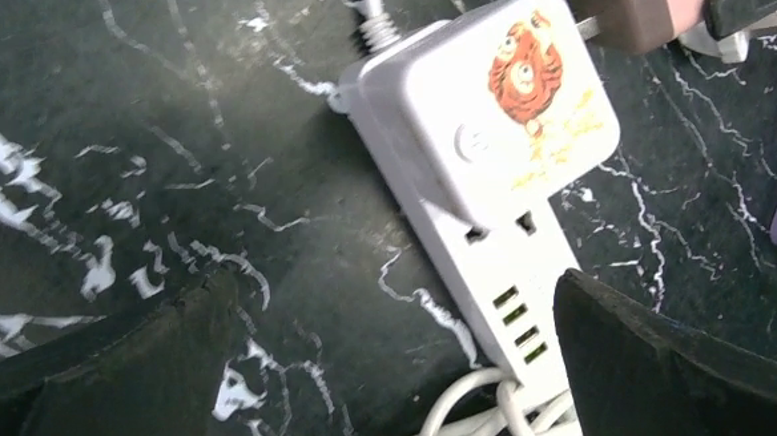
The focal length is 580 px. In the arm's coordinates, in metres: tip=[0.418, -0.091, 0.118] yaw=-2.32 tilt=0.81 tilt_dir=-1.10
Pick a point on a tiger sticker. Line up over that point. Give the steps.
Tiger sticker: pixel (527, 88)
Spot straight below the gripper: (315, 223)
Gap right in the picture ≈ 0.045 m
Gap up in the picture ≈ 0.050 m
Picture right, in the arm's axes = (cos(yaw), sin(yaw)) = (cos(-2.32), sin(-2.32)) = (-0.681, -0.732)
Picture up, in the arm's axes = (-sin(yaw), cos(yaw)) = (0.732, -0.681)
Move = gap right × picture right + gap up × picture up = 0.045 × (-0.681, -0.732) + 0.050 × (0.732, -0.681) = (0.006, -0.067) m
New position = tip + move = (0.418, -0.091) + (0.006, -0.067) = (0.424, -0.158) m
Distance to move = √(0.006² + (-0.067)²) = 0.067 m
Already lined up (within 0.02 m)? 0.067 ≥ 0.02, so no
